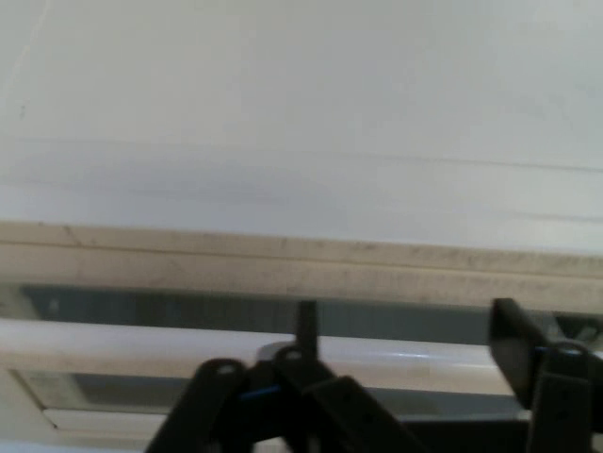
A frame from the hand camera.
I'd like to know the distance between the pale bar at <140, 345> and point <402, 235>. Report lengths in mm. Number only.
129
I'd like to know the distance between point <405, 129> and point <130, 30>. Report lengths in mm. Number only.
184
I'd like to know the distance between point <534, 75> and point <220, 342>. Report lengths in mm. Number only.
254
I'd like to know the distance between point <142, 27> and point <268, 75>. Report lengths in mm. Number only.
91
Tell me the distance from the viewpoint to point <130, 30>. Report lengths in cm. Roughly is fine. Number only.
36
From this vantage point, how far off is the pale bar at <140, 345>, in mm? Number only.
250
